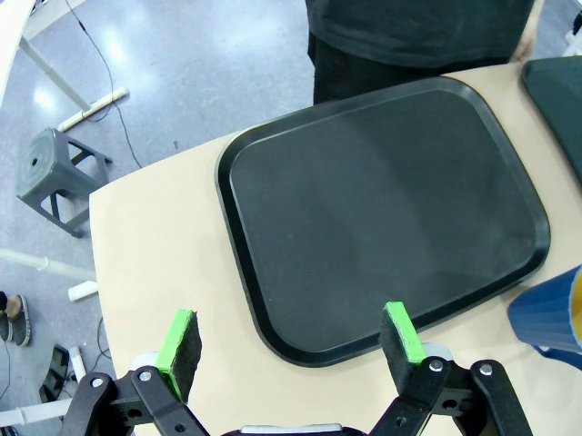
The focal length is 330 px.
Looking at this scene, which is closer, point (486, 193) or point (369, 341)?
point (369, 341)

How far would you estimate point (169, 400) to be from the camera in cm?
8.2

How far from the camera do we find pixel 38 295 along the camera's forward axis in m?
1.267

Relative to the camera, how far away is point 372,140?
355 millimetres

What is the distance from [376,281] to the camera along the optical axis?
0.313 metres

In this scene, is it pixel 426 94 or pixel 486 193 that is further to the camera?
pixel 426 94

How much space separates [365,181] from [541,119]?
0.290 m

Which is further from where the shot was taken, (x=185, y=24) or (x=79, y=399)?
(x=185, y=24)

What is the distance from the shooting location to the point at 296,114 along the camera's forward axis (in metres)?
0.362

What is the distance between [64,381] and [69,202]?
0.871 meters

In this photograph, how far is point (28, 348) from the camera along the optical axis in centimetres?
120.2

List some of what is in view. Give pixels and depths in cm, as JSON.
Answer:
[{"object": "grey stool", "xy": [55, 177], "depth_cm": 101.6}, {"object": "mug", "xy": [550, 316], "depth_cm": 20.7}]

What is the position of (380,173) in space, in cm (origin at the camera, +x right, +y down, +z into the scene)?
(9.7, -5.3, 34.3)

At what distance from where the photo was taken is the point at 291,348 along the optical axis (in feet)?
0.987

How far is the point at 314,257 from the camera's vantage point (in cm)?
32.5

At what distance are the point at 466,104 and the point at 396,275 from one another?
0.239 m

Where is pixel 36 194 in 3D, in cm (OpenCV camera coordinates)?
(-100.1, -11.3, 102.5)

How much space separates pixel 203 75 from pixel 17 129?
143.0cm
